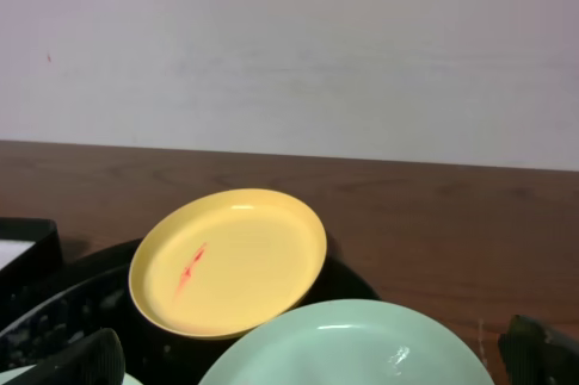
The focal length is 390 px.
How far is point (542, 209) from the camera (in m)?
0.447
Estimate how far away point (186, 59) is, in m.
0.619
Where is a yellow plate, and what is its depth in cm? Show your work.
Position in the image: (227, 264)
Opposite edges: (138, 307), (318, 217)
Size in the image = √((318 − 138)² + (307 − 217)²) = 201 px
Physical size ≈ 18.0 cm
Distance from the camera = focal length × physical size ÷ size in the image = 390 × 18.0 ÷ 201 = 34.9 cm
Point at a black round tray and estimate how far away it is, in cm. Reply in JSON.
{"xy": [168, 359], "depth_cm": 29.4}
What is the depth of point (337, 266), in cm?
36.4
